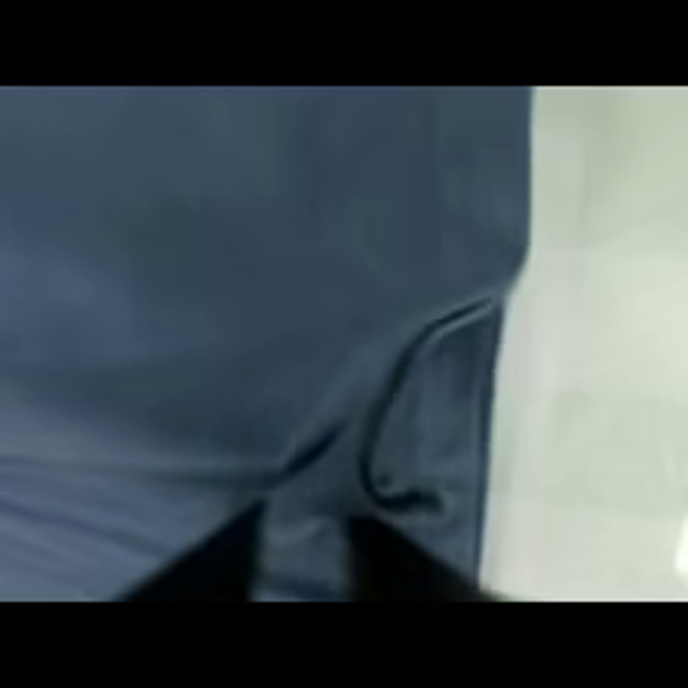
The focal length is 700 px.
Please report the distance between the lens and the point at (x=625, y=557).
8.6 in
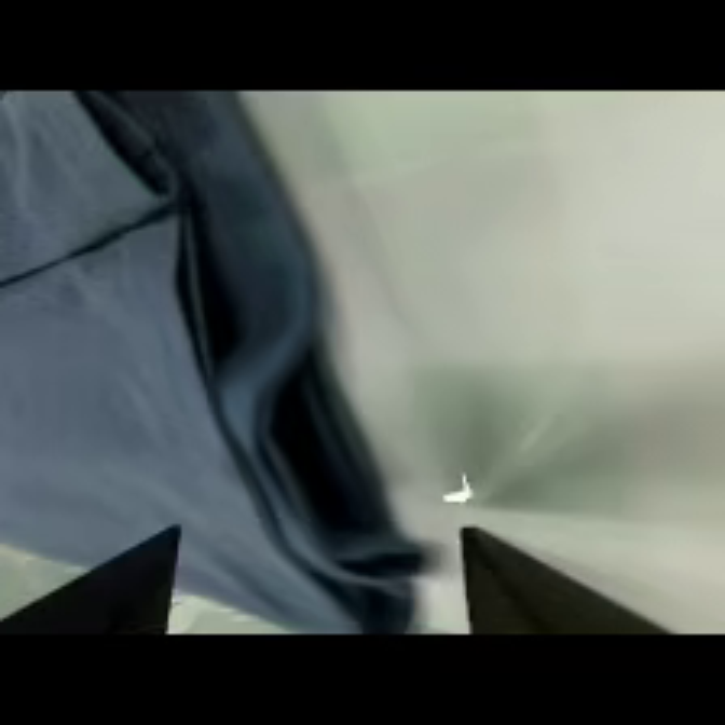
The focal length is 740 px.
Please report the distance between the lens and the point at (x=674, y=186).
4.7 in
